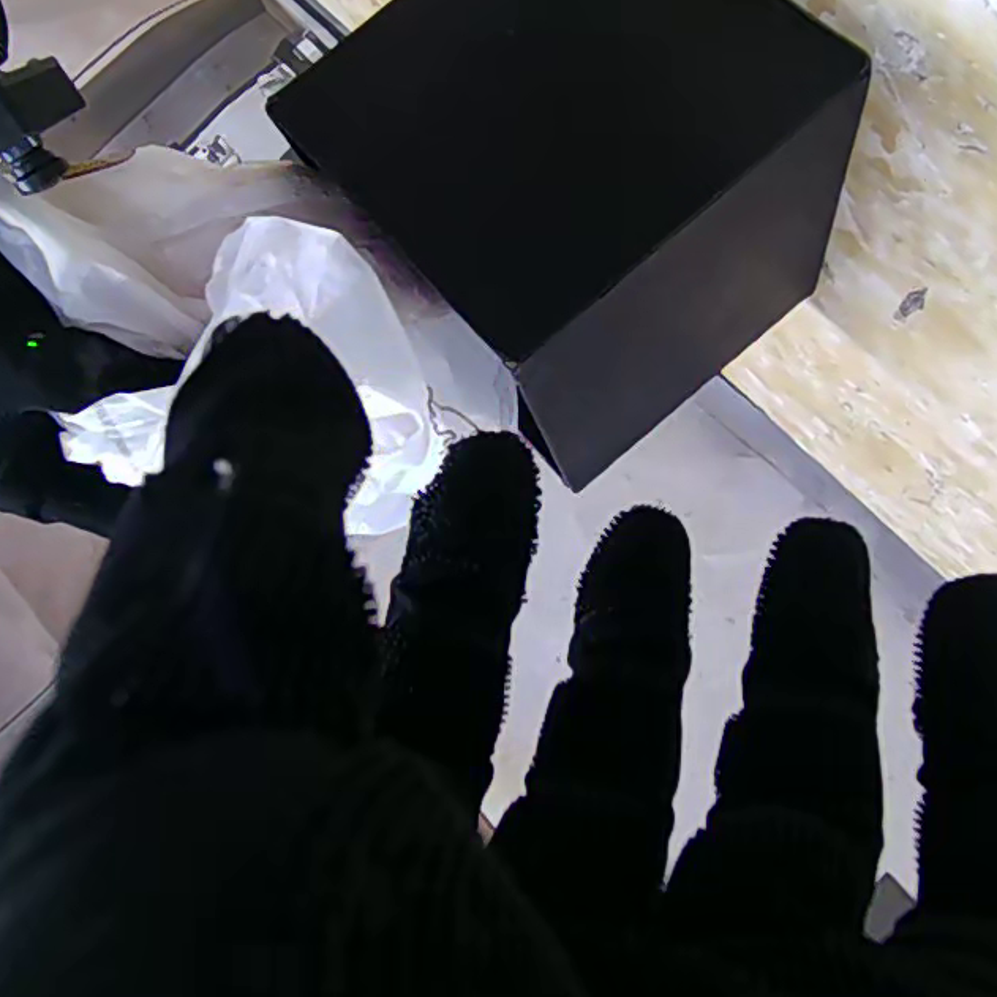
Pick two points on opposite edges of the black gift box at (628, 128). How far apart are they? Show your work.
True size ≈ 14.4 cm
Edge pixels: (434, 286), (785, 1)
Size in pixels = √((785 − 434)² + (286 − 1)²) = 452 px
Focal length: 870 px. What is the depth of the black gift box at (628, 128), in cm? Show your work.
Depth = focal length × true size / size in pixels = 870 × 14.4 / 452 = 27.7 cm
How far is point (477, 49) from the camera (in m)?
0.293
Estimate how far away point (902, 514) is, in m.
0.502
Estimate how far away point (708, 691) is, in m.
0.561
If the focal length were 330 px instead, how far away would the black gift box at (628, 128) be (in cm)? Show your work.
Depth = focal length × true size / size in pixels = 330 × 14.4 / 452 = 10.5 cm
